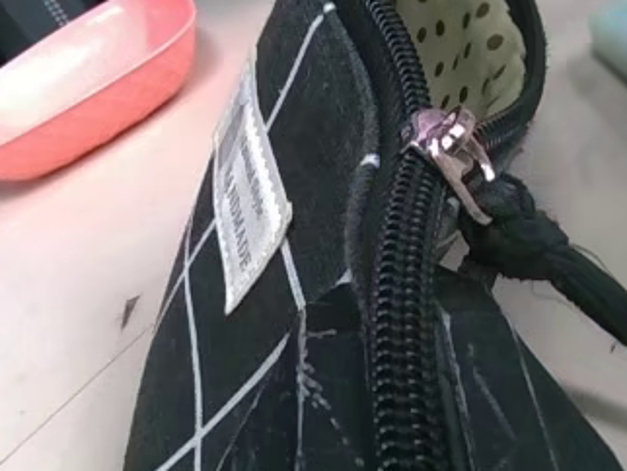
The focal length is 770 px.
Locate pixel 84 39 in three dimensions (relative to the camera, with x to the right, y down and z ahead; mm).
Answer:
(-135, -115, 455)

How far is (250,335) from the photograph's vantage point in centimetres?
13.1

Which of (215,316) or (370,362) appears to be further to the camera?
(215,316)

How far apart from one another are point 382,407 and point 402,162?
0.115ft

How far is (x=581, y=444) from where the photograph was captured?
0.064 meters

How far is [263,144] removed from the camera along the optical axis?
153 mm

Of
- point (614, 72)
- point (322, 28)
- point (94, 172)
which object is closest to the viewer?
point (322, 28)

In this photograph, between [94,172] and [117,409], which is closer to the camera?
[117,409]

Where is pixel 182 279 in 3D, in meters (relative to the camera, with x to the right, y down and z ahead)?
(-0.031, 0.010, 0.182)

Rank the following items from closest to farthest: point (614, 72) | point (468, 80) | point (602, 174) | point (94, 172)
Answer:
point (468, 80), point (602, 174), point (614, 72), point (94, 172)

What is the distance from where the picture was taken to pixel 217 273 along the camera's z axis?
156 millimetres

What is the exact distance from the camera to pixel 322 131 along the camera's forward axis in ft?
0.425

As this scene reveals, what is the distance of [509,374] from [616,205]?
130mm

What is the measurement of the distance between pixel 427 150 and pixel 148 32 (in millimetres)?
377

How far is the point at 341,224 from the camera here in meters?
0.105

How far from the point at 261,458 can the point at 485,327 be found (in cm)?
2.5

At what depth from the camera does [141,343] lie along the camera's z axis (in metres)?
0.234

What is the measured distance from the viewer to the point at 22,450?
220 mm

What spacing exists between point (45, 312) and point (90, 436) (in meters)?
0.080

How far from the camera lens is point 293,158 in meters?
0.139

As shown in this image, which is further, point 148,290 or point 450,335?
point 148,290

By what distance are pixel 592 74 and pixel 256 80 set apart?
0.380ft

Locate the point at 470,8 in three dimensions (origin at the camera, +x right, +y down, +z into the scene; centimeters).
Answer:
(3.2, -4.7, 16.0)
